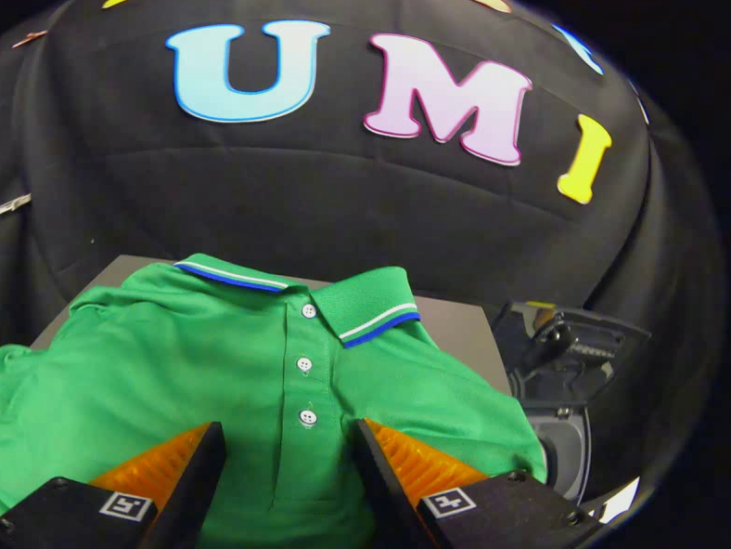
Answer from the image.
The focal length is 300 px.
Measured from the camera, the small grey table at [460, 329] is 10 inches away.
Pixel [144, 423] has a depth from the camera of 4 inches.
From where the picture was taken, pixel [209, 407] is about 5 inches away.
